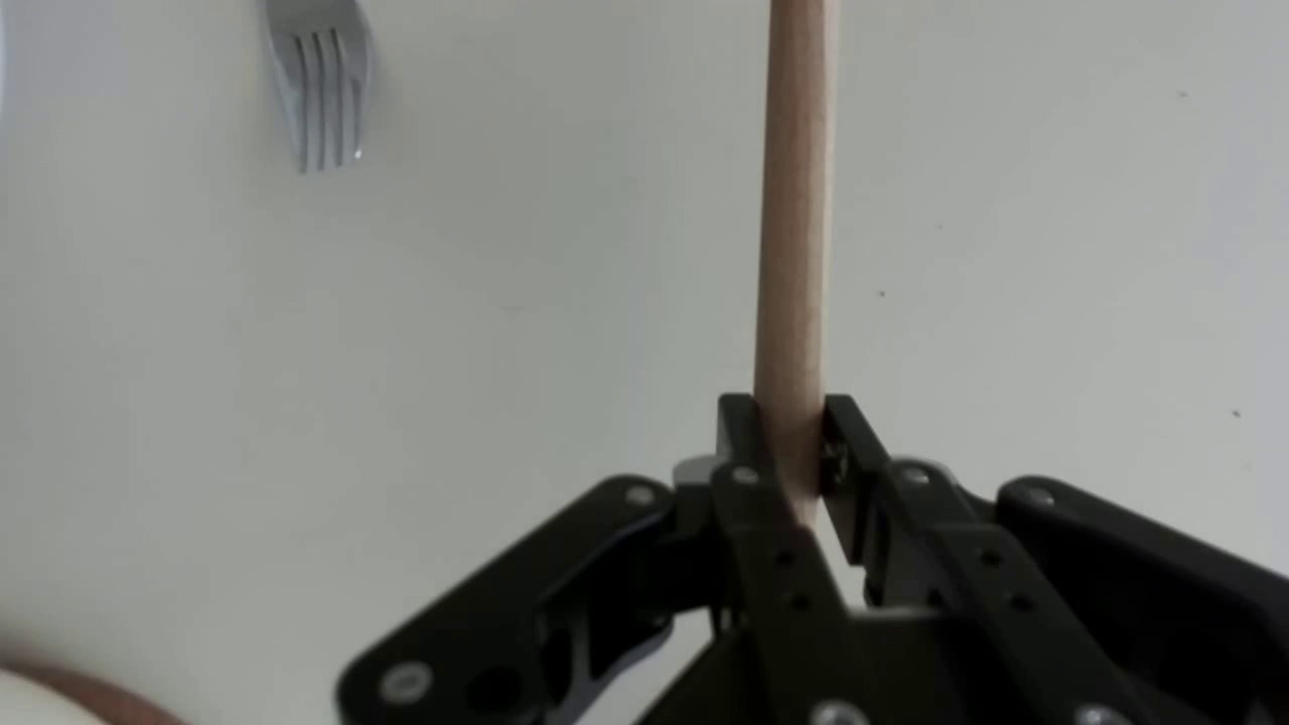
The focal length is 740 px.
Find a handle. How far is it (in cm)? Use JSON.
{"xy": [795, 233], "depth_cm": 14.5}
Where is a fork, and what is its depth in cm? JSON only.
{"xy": [322, 96], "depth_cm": 20.1}
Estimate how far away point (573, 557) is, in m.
0.104
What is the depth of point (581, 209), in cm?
20.8
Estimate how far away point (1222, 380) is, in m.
0.211
